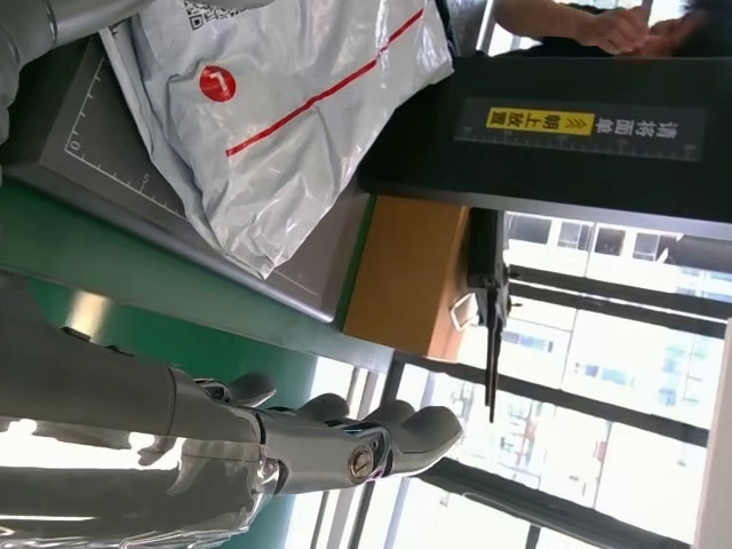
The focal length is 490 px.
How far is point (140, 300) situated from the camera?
32.4cm

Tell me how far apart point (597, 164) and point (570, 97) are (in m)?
0.07

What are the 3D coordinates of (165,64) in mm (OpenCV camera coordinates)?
(-105, -110, 251)

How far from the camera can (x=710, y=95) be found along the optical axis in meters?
0.43

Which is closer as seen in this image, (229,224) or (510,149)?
(229,224)

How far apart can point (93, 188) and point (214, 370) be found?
23.7 cm

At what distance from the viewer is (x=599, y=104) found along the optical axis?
1.525ft

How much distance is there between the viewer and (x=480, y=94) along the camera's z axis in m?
0.51

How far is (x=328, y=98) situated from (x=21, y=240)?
20.0 cm

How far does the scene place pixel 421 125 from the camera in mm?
520

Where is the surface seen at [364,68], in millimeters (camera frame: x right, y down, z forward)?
(-2, -141, 337)

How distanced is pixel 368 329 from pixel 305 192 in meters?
0.35

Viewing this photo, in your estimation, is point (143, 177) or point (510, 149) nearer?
point (143, 177)

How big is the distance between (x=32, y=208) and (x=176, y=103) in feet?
0.30

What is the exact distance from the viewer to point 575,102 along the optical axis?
472 millimetres

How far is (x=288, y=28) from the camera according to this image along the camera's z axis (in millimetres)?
295

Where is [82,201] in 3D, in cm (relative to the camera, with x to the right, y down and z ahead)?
(-14.6, -3.8, 24.3)

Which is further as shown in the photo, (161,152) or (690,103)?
(690,103)

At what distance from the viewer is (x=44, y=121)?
21.6 centimetres

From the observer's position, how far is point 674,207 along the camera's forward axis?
16.83 inches

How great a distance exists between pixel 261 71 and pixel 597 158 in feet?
1.04
